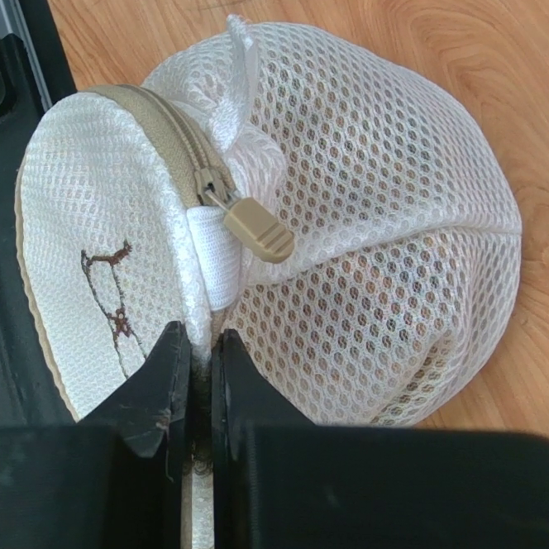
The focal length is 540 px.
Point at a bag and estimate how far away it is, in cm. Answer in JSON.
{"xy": [267, 156], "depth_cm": 14.1}
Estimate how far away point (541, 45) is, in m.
0.21
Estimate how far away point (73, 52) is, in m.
0.32
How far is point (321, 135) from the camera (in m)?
0.15
